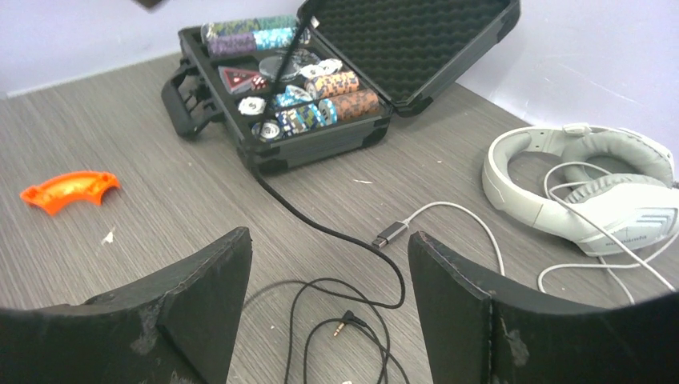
On a round trip from its current spot to the plug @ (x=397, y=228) and back, does the gripper's return leg head left in the camera view?
Answer: yes
Hit the white padded headset from its left side, as seen in the image: would it move toward the picture's middle?
Answer: no
Leave the leftmost of the two items and take the other. Which one gets taken, the plug or the white padded headset?
Answer: the white padded headset
